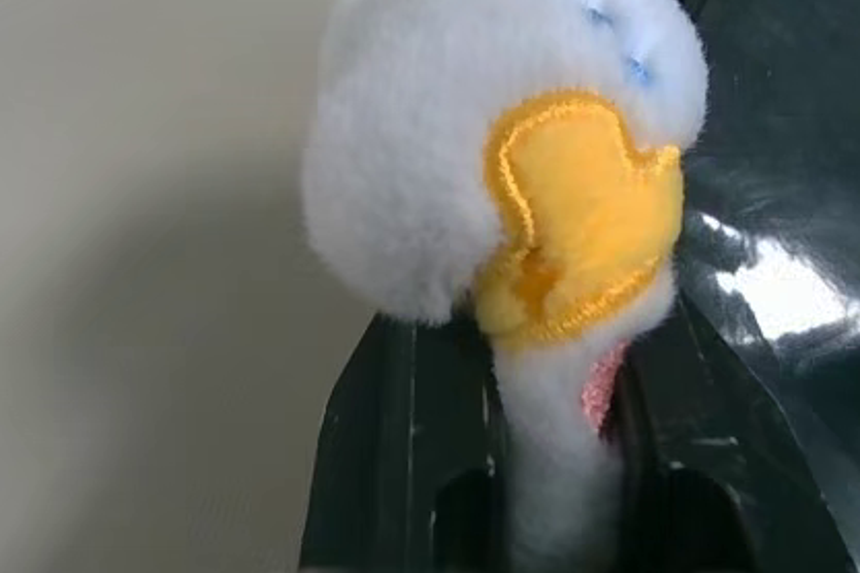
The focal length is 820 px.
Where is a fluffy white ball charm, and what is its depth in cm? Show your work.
Position in the image: (512, 104)
Edge pixels: (305, 212), (673, 275)
Size in pixels = sqrt((673 - 305)^2 + (275 - 212)^2) = 373 px
Actual size ≈ 3.2 cm
Distance = focal length * actual size / size in pixels = 820 * 3.2 / 373 = 7.0 cm
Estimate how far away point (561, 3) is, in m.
0.07
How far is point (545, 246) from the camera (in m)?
0.07
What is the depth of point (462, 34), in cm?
6.5
